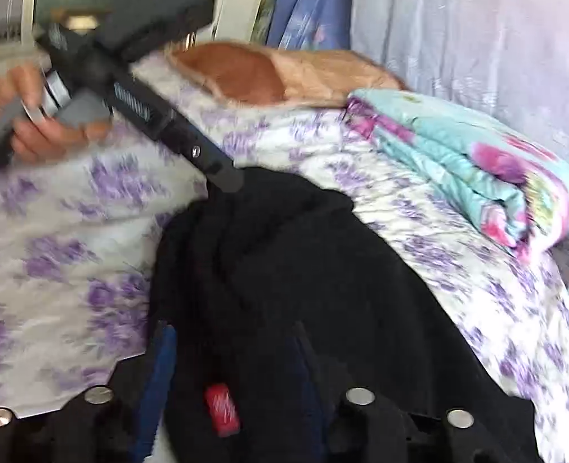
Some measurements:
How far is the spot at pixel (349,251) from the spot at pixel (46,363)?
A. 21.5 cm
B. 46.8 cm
A. 21.5 cm
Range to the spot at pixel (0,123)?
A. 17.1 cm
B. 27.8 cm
A. 17.1 cm
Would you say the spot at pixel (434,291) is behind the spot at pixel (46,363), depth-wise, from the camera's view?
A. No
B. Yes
B. Yes
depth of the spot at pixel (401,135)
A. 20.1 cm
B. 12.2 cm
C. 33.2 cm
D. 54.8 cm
D. 54.8 cm
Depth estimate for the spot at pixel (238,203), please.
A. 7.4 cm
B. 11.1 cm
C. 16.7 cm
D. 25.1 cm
D. 25.1 cm
